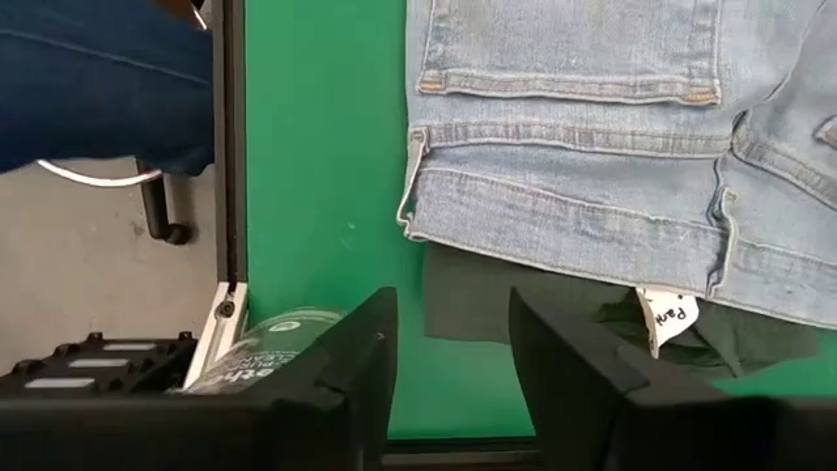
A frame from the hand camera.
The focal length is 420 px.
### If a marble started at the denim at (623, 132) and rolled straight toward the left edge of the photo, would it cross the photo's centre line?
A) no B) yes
B

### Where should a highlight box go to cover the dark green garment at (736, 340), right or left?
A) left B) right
B

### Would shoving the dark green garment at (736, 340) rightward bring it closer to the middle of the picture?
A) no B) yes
A

